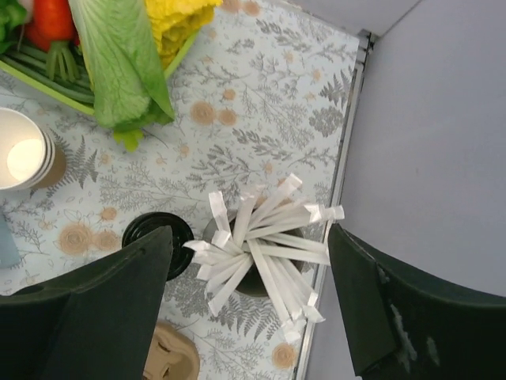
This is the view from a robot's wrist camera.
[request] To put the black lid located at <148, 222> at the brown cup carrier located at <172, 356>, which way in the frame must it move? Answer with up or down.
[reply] down
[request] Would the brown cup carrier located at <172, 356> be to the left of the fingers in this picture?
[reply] yep
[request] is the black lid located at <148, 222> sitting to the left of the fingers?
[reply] yep
